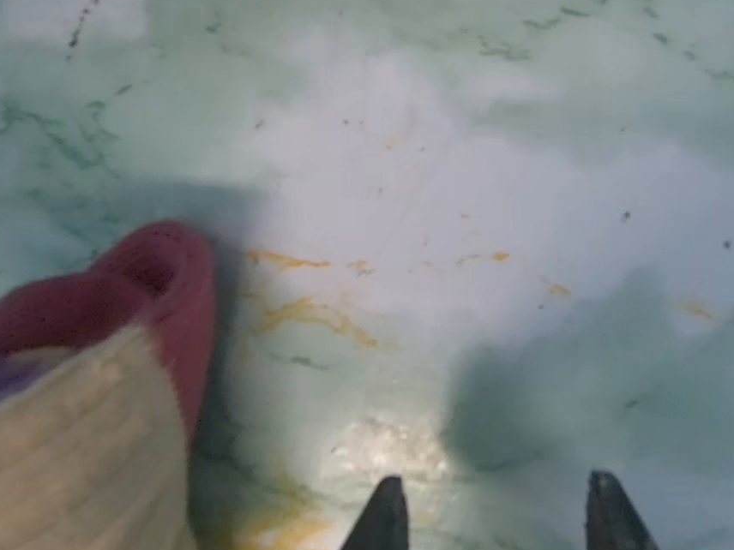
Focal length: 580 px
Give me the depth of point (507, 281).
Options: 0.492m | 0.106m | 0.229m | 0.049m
0.106m

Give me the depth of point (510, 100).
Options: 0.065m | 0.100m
0.100m

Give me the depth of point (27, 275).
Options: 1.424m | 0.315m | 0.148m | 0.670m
0.148m

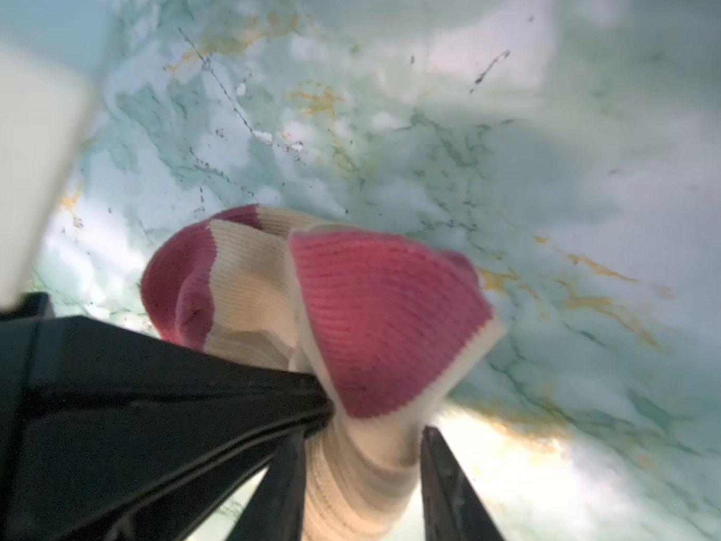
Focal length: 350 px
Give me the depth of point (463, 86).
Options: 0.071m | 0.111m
0.111m

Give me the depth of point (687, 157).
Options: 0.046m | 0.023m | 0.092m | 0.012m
0.092m

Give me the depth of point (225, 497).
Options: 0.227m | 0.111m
0.111m

